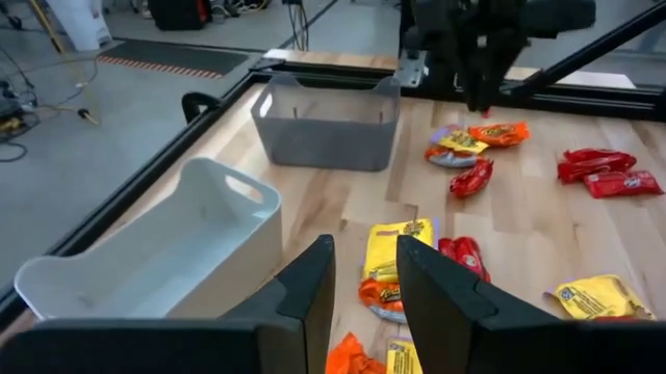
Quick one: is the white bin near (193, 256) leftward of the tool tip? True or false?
True.
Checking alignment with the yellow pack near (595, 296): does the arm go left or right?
right
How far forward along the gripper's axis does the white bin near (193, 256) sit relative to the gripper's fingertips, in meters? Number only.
0.228
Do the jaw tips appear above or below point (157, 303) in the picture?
Above.
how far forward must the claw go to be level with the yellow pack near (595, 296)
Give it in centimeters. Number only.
15.4
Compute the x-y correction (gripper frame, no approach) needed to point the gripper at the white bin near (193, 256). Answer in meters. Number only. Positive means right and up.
-0.170, -0.141
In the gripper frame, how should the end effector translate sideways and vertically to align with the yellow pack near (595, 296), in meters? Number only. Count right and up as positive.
0.224, -0.138
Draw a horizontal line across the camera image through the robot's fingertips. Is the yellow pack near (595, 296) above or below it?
Below.
